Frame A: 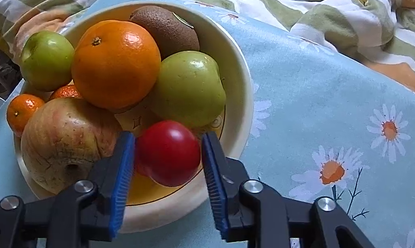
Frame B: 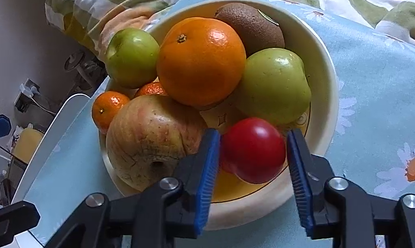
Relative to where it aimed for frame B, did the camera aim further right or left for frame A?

right

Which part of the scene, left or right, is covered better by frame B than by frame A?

left

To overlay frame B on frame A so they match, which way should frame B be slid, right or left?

left

